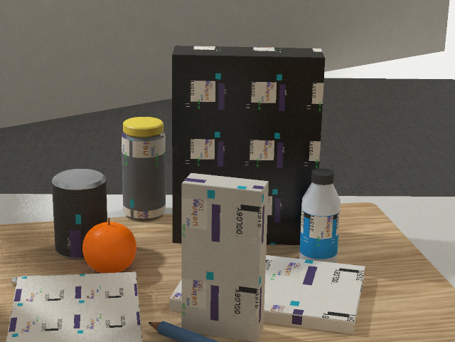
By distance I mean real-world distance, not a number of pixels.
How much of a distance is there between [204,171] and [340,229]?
0.240 meters

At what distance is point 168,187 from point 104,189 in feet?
8.701

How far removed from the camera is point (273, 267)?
1221 mm

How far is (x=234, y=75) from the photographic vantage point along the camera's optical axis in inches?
48.96

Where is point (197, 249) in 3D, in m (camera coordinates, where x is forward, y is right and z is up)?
(1.048, -0.034, -0.089)

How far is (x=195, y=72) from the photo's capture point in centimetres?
124.2

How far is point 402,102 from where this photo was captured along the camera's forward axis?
207.11 inches

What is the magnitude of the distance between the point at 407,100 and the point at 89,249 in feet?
14.090

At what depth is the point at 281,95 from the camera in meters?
1.252

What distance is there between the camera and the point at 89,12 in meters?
4.778

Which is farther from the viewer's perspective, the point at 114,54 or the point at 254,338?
the point at 114,54

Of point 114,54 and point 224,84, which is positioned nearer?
point 224,84

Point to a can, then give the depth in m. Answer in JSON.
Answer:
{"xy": [77, 209], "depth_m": 1.240}

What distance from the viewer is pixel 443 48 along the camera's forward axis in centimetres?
655.5

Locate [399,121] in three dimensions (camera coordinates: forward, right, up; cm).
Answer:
(489.8, 91.9, 26.4)

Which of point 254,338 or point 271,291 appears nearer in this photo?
point 254,338

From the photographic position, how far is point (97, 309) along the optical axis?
3.546 feet

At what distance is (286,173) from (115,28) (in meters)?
3.747
